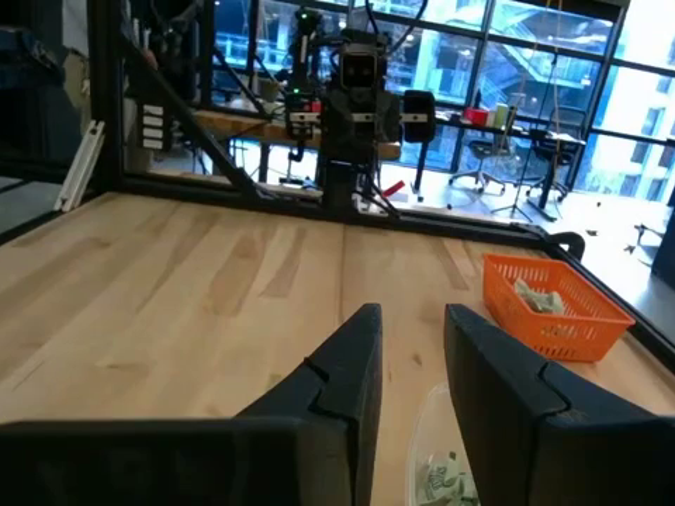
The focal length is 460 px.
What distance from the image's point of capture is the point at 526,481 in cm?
6.6

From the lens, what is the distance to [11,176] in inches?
30.42

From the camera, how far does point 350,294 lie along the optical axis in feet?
1.724

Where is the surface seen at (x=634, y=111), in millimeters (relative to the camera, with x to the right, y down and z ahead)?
(2837, -1351, 4089)

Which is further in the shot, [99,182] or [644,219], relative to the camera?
[644,219]

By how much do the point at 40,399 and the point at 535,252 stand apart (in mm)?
683

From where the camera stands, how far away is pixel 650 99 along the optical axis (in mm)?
4047

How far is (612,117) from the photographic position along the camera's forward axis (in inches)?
162.21

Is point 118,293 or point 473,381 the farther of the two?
point 118,293

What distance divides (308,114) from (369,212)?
0.239 m

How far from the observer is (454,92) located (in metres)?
4.221

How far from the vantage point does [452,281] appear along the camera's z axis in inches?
23.27

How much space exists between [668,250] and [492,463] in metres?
3.810

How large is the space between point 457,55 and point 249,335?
434.1 cm

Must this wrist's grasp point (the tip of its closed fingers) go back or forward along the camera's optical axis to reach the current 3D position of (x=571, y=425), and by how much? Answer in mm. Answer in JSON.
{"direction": "back", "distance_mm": 52}

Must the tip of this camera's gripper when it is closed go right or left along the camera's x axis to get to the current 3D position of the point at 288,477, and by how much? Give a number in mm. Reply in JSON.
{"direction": "left", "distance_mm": 25}

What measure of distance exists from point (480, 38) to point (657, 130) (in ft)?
6.336

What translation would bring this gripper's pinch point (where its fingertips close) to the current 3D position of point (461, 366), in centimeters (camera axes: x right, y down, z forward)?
(0.5, 0.6, -1.3)

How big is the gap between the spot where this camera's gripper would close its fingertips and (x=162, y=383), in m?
0.297

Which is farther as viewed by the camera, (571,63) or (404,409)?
(571,63)

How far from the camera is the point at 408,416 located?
34.5 centimetres

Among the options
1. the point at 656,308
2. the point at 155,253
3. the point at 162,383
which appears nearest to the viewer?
the point at 162,383

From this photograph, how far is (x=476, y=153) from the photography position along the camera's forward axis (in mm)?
4116

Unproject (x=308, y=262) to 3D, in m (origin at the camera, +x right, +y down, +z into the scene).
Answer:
(-0.035, 0.012, 0.593)

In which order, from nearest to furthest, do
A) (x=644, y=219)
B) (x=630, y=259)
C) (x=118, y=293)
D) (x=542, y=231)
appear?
(x=118, y=293) < (x=542, y=231) < (x=630, y=259) < (x=644, y=219)

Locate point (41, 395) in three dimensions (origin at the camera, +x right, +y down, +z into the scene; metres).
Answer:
(-0.198, 0.096, 0.326)

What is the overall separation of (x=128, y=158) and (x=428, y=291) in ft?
1.856
